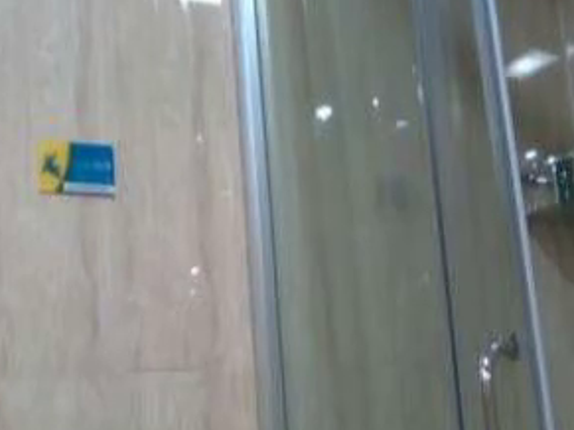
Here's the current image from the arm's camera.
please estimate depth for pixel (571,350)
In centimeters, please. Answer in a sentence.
I'd say 145.8 centimetres.

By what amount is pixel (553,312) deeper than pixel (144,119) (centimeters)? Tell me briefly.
Around 38.4 centimetres, I think.

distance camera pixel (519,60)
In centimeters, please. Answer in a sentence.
Pixel (519,60) sits about 157.0 centimetres away.

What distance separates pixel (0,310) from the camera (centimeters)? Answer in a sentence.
The camera is 86.8 centimetres from pixel (0,310).

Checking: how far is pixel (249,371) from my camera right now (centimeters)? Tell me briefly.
Close to 104.2 centimetres.

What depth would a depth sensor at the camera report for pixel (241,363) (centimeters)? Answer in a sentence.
Its depth is about 103.9 centimetres.

